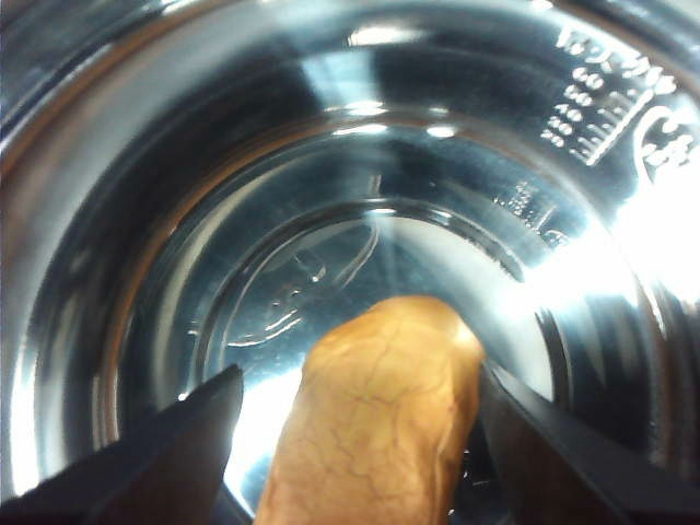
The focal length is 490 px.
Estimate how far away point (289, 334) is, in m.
0.190
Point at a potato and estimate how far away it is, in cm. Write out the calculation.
Location: (373, 440)
Endpoints: (297, 398), (464, 444)
Size in pixels = √((464 − 297)² + (444 − 398)²) = 173 px
Real size ≈ 4.2 cm
Distance = focal length × real size / size in pixels = 490 × 4.2 / 173 = 11.9 cm
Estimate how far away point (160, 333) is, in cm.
18.2
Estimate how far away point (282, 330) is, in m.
0.190
